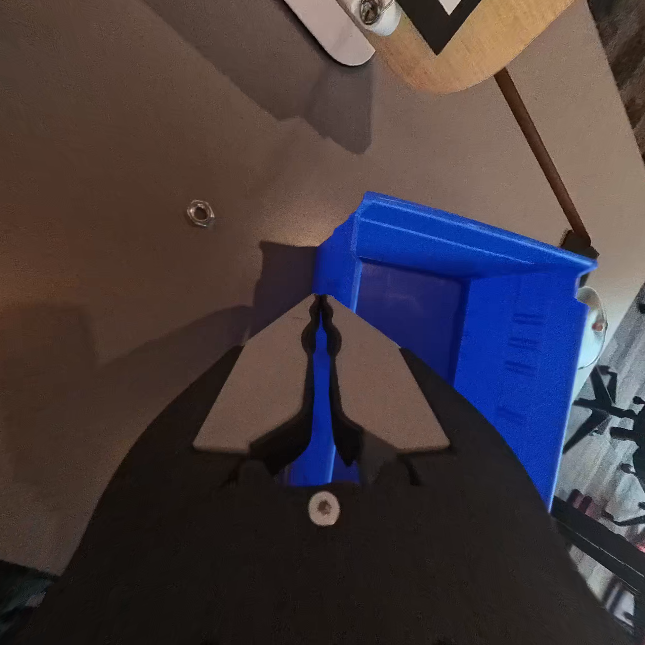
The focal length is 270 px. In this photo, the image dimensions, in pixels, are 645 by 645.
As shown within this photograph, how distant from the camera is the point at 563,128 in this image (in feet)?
1.079

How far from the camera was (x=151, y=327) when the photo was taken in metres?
0.199

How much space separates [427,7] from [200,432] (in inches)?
8.82

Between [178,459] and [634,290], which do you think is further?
[634,290]

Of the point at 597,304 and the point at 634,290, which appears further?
the point at 634,290

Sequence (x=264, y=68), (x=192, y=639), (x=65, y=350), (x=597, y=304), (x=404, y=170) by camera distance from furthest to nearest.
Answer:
(x=597, y=304), (x=404, y=170), (x=264, y=68), (x=65, y=350), (x=192, y=639)

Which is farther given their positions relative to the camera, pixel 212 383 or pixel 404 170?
pixel 404 170

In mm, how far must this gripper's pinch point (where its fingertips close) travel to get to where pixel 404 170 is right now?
187

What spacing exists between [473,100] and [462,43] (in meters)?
0.164

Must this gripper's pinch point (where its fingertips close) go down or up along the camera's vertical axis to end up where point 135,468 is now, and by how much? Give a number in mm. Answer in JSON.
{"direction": "down", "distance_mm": 46}

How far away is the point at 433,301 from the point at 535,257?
99 millimetres

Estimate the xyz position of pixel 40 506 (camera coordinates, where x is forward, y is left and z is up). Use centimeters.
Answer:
(18.7, 19.5, -12.7)

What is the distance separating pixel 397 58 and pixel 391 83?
0.321ft

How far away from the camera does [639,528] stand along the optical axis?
214.4 centimetres

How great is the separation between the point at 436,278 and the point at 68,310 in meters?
0.309

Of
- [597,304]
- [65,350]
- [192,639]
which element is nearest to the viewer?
[192,639]

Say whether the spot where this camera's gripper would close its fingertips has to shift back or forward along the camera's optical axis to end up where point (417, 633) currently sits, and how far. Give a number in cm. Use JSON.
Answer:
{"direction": "back", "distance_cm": 11.6}

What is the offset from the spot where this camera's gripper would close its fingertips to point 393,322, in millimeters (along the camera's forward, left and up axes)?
(118, -71, -14)

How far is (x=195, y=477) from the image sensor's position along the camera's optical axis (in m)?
0.058

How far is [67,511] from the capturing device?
19.3 centimetres

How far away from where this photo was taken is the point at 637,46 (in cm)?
155.6

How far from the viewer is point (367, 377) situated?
0.277ft

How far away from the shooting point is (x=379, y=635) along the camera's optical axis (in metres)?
0.037

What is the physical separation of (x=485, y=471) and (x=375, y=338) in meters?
0.052

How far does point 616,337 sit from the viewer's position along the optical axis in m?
1.791

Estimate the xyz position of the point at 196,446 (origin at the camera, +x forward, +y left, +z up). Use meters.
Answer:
(0.064, 0.030, -0.029)

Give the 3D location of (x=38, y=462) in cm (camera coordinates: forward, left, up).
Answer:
(18.4, 19.3, -9.5)
